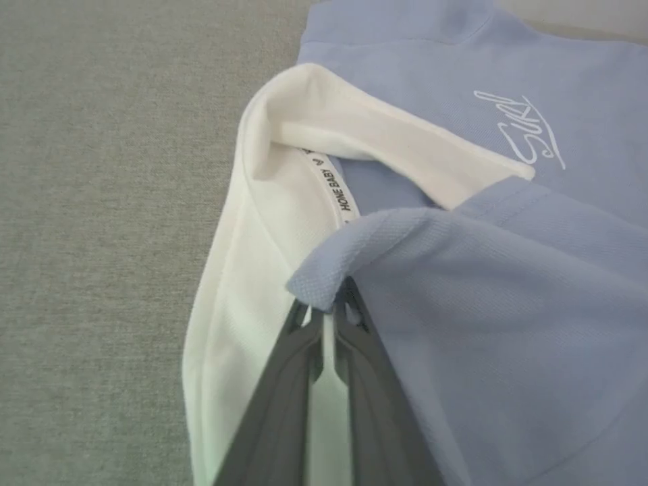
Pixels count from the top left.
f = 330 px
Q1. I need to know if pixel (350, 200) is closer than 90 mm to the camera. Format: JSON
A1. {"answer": false}

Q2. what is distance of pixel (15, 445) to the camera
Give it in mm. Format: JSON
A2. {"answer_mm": 116}

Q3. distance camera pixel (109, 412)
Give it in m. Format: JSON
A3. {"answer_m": 0.119}

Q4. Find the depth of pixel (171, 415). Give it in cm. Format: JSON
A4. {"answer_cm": 11.9}

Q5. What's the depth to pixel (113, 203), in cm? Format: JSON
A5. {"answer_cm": 15.6}

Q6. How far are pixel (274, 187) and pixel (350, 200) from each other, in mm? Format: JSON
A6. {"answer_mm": 32}

